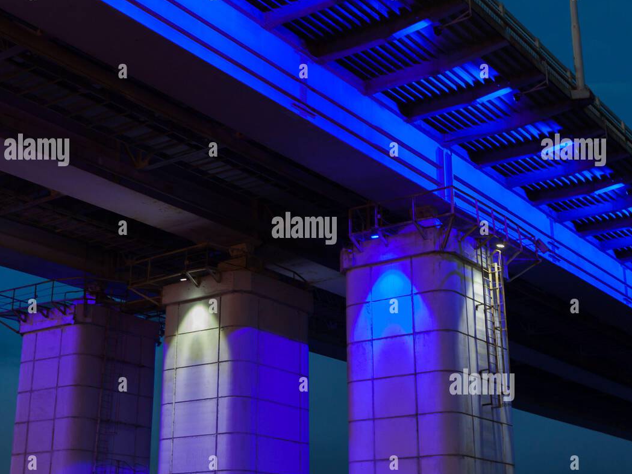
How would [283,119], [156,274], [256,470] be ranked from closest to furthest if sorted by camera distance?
[283,119] → [256,470] → [156,274]

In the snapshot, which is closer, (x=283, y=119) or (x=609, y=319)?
(x=283, y=119)

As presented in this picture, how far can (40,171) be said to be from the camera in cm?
2613

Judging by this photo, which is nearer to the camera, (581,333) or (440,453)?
(440,453)

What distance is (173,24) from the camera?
18.2 meters

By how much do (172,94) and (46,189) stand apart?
11.2m

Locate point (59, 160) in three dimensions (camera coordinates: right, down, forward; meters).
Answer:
(-7.15, -2.13, 25.43)

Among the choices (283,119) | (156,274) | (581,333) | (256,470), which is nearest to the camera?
(283,119)

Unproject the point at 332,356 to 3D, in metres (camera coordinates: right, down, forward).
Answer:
(0.89, 6.53, 49.92)

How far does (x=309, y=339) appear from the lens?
45.6m

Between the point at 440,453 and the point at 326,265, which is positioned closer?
the point at 440,453

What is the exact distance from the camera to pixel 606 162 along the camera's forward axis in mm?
28109

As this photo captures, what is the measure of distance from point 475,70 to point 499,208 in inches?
272

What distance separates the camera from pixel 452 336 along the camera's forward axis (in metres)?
25.3

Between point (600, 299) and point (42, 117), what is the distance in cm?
2209

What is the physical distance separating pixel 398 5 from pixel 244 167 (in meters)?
8.85

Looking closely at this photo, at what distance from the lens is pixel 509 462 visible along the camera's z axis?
26394mm

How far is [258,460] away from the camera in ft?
99.4

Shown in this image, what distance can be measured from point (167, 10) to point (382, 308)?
1165 cm

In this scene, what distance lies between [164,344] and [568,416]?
4059 cm

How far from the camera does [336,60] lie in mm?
22795

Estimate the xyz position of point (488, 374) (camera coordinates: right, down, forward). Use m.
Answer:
(4.96, 3.96, 26.21)

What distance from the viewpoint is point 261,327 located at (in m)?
31.7
